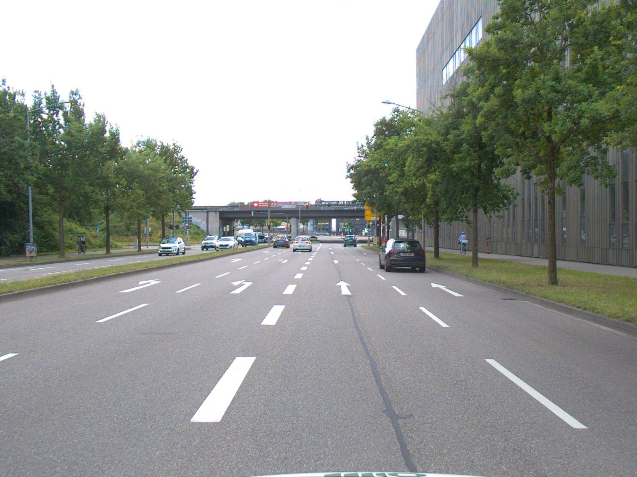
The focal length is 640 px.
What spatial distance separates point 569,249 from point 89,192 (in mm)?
34810

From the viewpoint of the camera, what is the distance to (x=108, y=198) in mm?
55520

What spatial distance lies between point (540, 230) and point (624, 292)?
24524mm

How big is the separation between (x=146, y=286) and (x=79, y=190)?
3168cm

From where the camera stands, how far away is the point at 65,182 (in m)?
48.1

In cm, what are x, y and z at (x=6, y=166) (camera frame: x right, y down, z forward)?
(-1794, -396, 3768)

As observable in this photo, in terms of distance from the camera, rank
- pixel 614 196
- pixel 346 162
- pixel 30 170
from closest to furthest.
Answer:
pixel 614 196
pixel 30 170
pixel 346 162

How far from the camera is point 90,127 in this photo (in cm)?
4910

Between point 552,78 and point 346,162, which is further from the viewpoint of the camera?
point 346,162

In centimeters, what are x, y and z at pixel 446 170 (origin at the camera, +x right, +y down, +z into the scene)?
(568, -288, 2833)

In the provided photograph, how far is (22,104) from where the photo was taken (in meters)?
46.2

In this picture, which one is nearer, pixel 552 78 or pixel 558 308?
pixel 558 308

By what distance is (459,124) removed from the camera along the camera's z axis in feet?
93.1

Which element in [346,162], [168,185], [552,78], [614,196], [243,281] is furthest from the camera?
[168,185]

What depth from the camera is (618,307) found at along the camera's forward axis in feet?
40.8

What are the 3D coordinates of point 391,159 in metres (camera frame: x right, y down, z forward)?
(4.29, -4.39, 37.54)

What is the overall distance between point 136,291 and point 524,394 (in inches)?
494

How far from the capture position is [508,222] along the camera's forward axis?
46.8 metres

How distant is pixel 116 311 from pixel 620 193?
24.0m

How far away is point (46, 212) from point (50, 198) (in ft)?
16.3

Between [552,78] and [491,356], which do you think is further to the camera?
[552,78]

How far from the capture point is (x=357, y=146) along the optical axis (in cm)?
6906

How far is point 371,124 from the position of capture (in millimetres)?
57874
